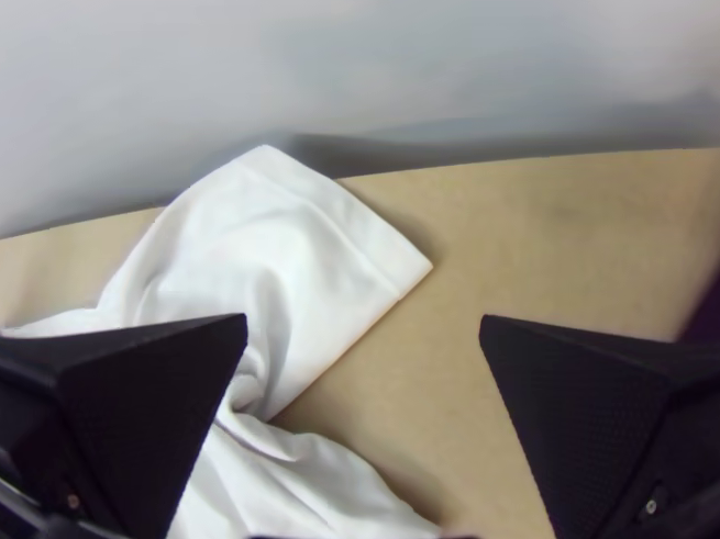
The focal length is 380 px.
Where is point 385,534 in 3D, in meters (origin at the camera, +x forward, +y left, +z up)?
(0.181, -0.014, -0.156)

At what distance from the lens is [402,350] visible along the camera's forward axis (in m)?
0.206

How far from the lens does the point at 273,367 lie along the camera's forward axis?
0.741ft

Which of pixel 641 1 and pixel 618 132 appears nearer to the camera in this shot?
pixel 641 1

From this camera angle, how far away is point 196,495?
217mm

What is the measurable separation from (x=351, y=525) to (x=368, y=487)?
0.028 metres

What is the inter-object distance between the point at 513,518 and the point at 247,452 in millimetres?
156

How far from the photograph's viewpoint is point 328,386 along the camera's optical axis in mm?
214

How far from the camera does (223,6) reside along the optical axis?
0.154 metres

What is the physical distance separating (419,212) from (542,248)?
7.6 centimetres

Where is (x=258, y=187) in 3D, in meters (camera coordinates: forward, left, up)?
(0.253, 0.071, 0.057)

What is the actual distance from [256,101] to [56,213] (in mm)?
358

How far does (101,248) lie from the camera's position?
30.3 centimetres

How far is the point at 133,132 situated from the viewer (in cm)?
25.0

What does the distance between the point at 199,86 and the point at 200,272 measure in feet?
0.429

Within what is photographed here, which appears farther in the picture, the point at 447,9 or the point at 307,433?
the point at 307,433

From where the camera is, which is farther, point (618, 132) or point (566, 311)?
point (618, 132)

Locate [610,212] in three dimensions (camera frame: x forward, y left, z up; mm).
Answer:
(185, -147, 30)

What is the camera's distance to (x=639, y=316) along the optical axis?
0.553 ft

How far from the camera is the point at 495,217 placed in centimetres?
20.6

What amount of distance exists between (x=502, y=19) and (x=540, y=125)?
10.9 cm
